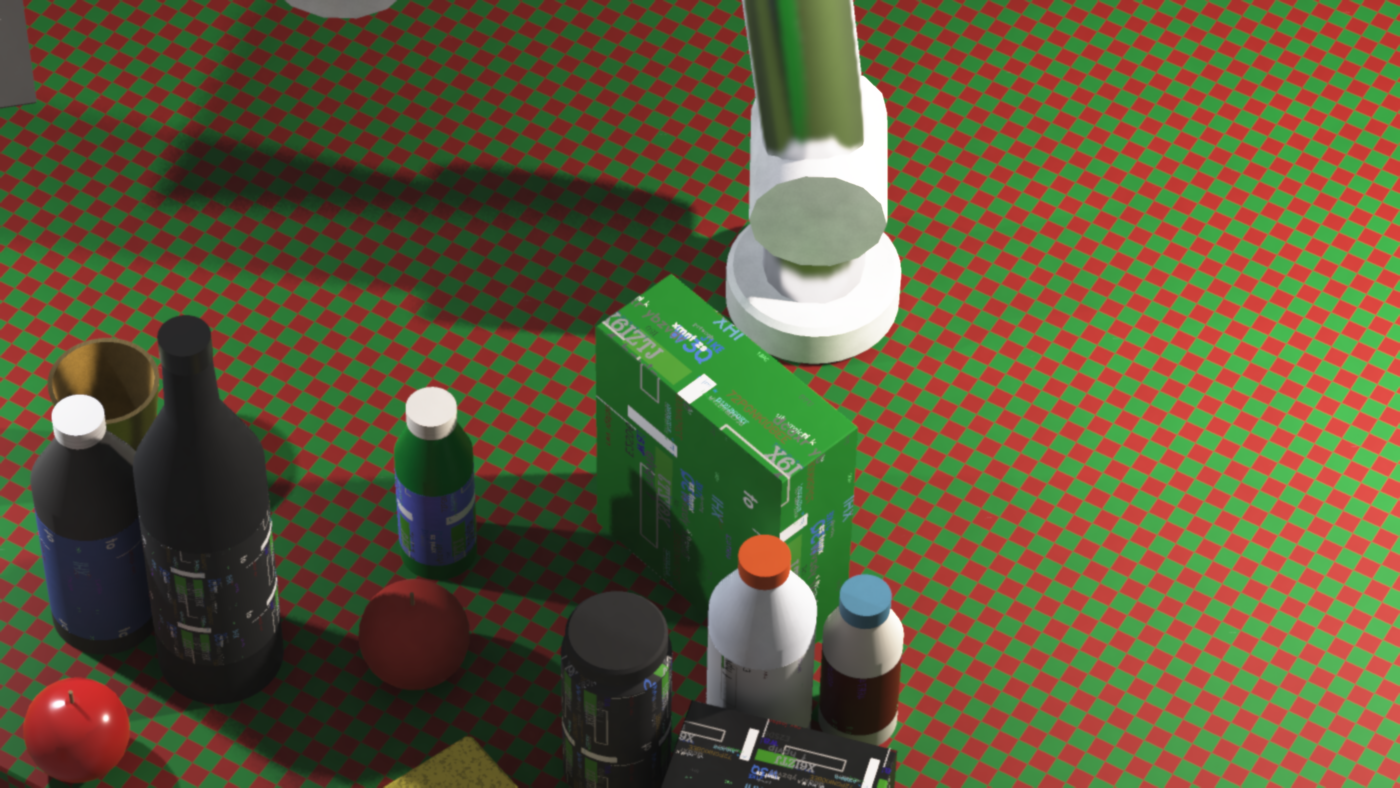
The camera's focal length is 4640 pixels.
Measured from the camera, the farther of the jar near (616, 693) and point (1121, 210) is point (1121, 210).
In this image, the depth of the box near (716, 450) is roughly 8.9 feet.
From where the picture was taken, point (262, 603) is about 9.0 feet away.
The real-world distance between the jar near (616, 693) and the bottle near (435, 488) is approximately 0.7 feet.
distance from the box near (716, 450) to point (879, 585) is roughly 0.4 feet
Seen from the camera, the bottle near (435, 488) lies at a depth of 9.1 feet.
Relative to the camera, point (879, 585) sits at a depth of 8.9 feet.
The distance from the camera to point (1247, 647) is 9.3 feet.
